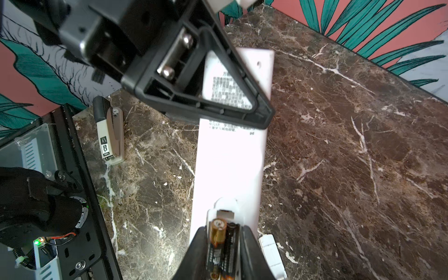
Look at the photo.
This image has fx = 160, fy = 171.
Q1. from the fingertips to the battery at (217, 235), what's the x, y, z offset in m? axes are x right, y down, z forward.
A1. -0.002, 0.004, 0.006

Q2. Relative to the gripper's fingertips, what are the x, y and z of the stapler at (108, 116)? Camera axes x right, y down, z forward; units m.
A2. -0.263, -0.113, 0.269

